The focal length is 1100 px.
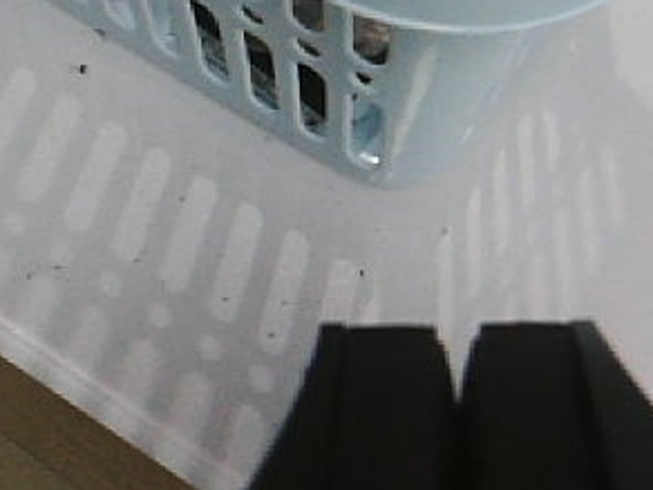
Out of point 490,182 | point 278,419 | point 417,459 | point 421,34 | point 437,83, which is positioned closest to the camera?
point 417,459

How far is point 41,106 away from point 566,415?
1.083ft

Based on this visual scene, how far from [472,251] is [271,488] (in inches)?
11.85

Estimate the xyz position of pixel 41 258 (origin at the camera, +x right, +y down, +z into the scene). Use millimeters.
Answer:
(-94, 4, 381)

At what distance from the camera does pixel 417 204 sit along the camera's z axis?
0.391 metres

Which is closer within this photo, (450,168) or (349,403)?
(349,403)

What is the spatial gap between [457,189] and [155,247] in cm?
10.7

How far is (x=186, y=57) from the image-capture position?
37.3cm

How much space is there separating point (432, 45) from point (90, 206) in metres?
0.162

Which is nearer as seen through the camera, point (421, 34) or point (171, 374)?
point (421, 34)

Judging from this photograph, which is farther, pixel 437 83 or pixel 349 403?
pixel 437 83

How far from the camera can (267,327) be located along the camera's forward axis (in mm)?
375

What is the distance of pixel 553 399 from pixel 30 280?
299 mm

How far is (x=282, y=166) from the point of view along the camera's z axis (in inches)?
15.49

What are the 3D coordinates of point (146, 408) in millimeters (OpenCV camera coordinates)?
(-56, 50, 365)

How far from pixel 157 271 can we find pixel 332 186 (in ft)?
0.215

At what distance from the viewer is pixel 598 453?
9.2 cm

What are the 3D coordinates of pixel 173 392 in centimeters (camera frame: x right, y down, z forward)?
(-4.8, 4.6, 36.6)

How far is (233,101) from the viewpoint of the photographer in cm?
38.5

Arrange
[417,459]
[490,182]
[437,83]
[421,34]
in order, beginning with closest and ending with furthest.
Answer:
[417,459] < [421,34] < [437,83] < [490,182]

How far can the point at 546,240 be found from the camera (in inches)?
15.32

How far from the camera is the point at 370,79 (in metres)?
0.302

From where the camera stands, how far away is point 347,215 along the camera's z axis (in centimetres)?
38.9
